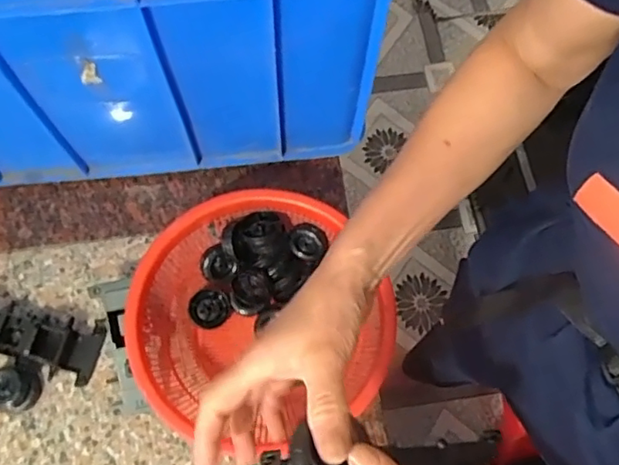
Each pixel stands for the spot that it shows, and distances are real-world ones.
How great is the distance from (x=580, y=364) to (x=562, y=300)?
0.125ft

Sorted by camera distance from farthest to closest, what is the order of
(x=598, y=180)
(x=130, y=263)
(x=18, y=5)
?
(x=130, y=263) → (x=18, y=5) → (x=598, y=180)

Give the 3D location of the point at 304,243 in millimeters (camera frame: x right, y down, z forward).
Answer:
(-6, 13, 658)

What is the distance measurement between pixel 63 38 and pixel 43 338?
1.075 ft

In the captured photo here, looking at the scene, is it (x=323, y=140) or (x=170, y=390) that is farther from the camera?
(x=323, y=140)

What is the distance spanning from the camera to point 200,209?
0.625 metres

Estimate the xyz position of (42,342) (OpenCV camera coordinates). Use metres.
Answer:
(-0.297, 0.122, 0.631)

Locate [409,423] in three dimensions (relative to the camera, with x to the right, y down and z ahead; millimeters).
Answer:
(213, 409, 1217)

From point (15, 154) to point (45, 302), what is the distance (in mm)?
177

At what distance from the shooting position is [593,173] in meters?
0.260

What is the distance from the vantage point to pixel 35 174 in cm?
70.9

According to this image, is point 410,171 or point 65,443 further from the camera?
point 65,443

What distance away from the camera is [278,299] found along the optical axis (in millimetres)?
669

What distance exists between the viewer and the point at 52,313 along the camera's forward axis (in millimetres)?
673

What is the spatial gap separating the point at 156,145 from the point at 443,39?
1.132 meters

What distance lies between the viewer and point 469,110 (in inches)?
15.46

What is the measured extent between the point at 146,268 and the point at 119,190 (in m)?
0.168

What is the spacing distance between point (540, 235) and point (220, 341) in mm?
401

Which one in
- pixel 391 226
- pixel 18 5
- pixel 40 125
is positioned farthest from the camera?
pixel 40 125

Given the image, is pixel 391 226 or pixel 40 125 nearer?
pixel 391 226

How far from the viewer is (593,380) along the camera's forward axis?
329 mm

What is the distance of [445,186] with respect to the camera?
1.260ft

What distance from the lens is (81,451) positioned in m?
0.624
